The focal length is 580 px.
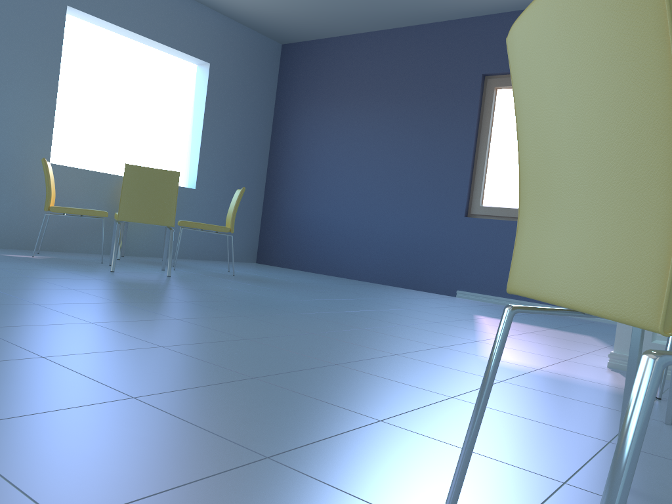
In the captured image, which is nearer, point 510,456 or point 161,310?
point 510,456

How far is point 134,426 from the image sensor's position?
3.45 ft

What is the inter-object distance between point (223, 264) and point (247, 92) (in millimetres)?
1896

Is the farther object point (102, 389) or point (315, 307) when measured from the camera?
point (315, 307)

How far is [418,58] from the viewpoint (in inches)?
217

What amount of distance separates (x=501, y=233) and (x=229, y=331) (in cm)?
337

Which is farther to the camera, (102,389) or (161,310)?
(161,310)

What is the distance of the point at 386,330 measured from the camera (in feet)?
8.60

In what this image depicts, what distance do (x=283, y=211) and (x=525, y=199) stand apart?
5.71 m

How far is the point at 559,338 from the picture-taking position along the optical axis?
3073 millimetres

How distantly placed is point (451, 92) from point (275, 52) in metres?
2.28

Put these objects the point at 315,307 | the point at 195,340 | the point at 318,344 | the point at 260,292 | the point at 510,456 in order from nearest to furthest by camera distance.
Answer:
1. the point at 510,456
2. the point at 195,340
3. the point at 318,344
4. the point at 315,307
5. the point at 260,292

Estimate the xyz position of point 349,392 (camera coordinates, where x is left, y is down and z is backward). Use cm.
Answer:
(-3, 35, -147)

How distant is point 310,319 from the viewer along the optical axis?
266 centimetres

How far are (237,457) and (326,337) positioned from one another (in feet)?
4.19

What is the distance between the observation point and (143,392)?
1.26 metres

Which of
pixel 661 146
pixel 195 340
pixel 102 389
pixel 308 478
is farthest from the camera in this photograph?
pixel 195 340

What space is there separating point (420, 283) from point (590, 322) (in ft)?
5.13

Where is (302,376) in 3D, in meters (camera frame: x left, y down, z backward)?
(0.09, 0.34, -1.57)

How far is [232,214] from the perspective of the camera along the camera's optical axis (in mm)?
4537

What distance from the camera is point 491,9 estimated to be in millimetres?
4995

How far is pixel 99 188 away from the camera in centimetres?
504

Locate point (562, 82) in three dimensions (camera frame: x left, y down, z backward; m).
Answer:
(-0.26, -0.19, -0.66)
